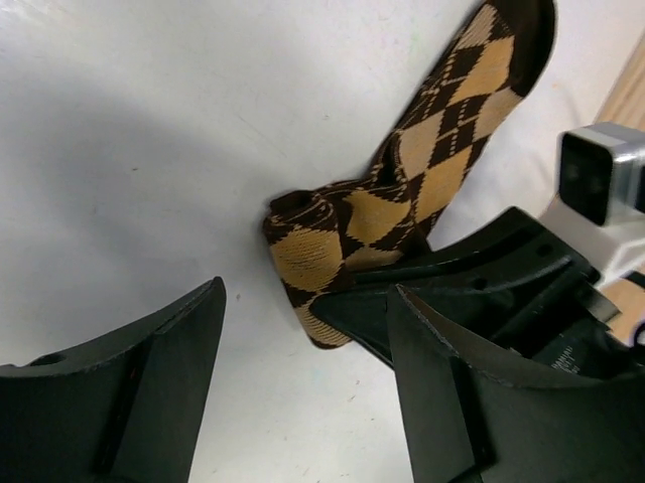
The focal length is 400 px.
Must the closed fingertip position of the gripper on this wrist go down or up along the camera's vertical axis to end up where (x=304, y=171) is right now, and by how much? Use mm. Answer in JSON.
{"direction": "up", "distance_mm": 54}

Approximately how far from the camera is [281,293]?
8.53 inches

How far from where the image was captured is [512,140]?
30.1 cm

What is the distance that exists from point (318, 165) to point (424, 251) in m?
0.08

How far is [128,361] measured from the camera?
0.08m

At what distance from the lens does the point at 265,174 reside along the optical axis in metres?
0.18

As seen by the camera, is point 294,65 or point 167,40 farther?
point 294,65

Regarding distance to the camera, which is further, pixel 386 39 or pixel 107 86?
pixel 386 39

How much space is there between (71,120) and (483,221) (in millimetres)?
288

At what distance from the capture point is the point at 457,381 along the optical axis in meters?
0.07

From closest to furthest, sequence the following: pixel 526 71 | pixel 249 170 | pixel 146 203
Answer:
pixel 146 203, pixel 249 170, pixel 526 71

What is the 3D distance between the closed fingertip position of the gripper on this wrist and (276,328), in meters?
0.08

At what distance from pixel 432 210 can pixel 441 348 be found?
0.18 metres

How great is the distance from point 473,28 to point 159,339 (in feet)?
0.74

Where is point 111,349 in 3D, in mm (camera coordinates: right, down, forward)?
(-43, 22, 81)

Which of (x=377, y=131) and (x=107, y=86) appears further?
(x=377, y=131)

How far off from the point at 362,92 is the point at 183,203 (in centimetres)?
10.4

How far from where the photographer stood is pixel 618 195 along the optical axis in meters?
0.18

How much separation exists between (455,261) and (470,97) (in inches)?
3.96

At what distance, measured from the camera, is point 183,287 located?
0.587ft

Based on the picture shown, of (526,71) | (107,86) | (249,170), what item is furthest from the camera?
(526,71)

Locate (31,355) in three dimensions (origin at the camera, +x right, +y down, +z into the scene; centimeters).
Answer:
(-11.1, 4.3, 15.0)

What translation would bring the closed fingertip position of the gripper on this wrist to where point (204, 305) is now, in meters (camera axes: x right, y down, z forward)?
(-0.031, 0.002, -0.026)

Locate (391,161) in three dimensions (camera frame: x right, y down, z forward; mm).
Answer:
(39, -45, 216)

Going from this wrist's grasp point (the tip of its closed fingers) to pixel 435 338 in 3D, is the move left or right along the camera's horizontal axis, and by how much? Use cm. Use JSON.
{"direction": "right", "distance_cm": 3.2}

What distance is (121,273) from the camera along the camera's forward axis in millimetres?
160

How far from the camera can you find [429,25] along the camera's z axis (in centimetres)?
20.9
